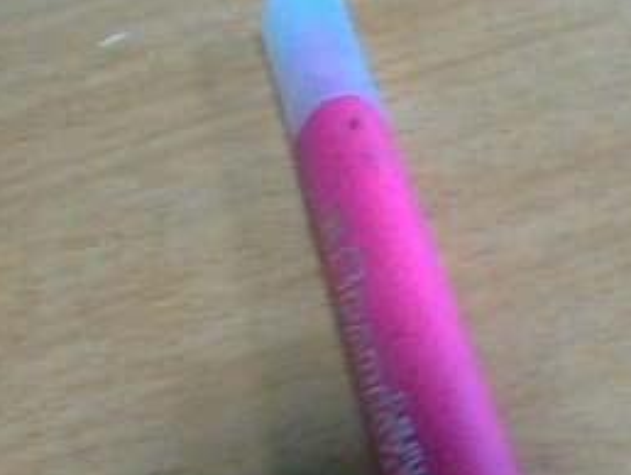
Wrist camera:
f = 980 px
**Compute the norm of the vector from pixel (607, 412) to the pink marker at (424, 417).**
2.8 centimetres

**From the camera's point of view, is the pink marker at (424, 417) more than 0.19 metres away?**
Nope

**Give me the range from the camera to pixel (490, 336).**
13.8 centimetres

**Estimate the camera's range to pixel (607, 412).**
12.8 centimetres

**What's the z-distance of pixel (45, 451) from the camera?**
13.8 centimetres

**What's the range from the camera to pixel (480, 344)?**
13.7 centimetres

